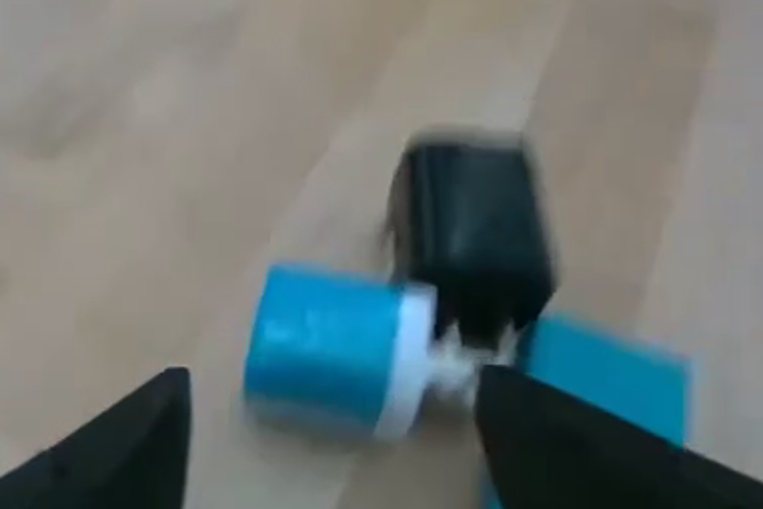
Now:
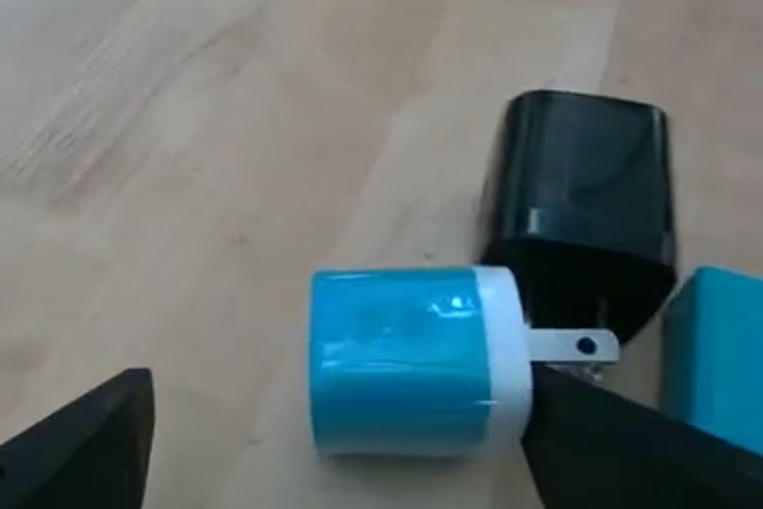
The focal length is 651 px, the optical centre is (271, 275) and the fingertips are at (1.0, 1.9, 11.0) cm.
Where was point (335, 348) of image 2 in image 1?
[277, 333]
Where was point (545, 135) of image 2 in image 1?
[453, 183]
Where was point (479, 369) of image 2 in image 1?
[385, 368]
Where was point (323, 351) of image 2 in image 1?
[266, 333]
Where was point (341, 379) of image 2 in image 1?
[279, 360]
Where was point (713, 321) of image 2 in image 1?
[547, 358]
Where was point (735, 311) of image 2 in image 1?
[565, 353]
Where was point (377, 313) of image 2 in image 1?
[317, 312]
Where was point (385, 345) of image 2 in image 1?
[318, 338]
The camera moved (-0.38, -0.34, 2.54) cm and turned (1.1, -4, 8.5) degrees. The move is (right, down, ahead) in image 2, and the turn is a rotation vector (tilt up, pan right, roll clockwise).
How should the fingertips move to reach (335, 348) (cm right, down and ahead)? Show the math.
Same point in image 1: (277, 333)
Lens distortion: small
Without the rotation = (277, 333) rotated by (-1.1, 4, -8.5) degrees = (332, 341)
Disparity in y = 341 - 348 = -7 px, too small to triangulate
Depth by eye ≈ 10.7 cm
Right of the camera = (x - centre x) * depth / focal length = (335 - 271) * 10.7 / 651 = 1.1 cm
Down from the camera = (y - centre y) * depth / focal length = (348 - 275) * 10.7 / 651 = 1.2 cm
Offset = (right, down, depth) - fingertips = (1.1, 1.2, 10.7) - (1.0, 1.9, 11.0) = (0.1, -0.7, -0.3) cm
Between the fingers? yes
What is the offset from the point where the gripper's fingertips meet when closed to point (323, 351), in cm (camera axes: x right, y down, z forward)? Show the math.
Same point in image 1: (266, 333)
Lens distortion: small
Without the rotation = (266, 333) rotated by (-1.1, 4, -8.5) degrees = (321, 342)
Disparity in y = 342 - 351 = -9 px, too small to triangulate
Depth by eye ≈ 10.7 cm
Right of the camera = (x - centre x) * depth / focal length = (323 - 271) * 10.7 / 651 = 0.9 cm
Down from the camera = (y - centre y) * depth / focal length = (351 - 275) * 10.7 / 651 = 1.2 cm
Offset = (right, down, depth) - fingertips = (0.9, 1.2, 10.7) - (1.0, 1.9, 11.0) = (-0.1, -0.7, -0.3) cm
Between the fingers? yes
